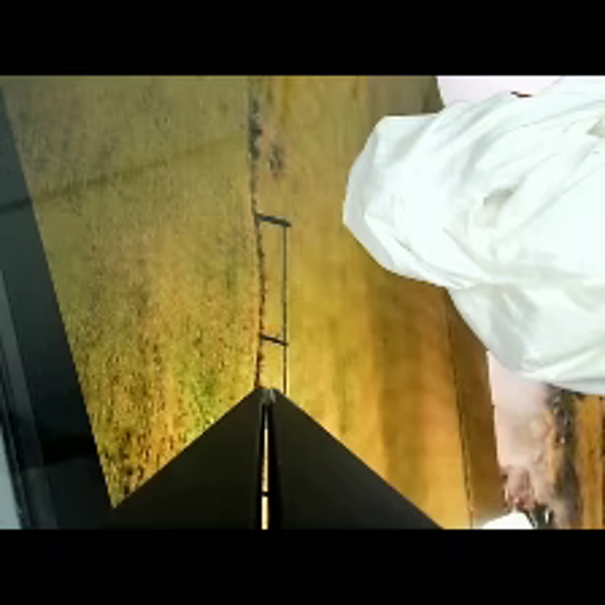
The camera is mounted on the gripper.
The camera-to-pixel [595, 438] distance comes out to 49.7 cm.
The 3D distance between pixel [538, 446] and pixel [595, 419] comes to 5.4 cm.
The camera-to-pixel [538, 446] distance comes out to 49.6 cm.
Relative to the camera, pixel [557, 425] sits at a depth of 50.3 cm.
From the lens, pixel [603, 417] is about 50.4 cm away.
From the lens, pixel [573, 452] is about 49.4 cm away.
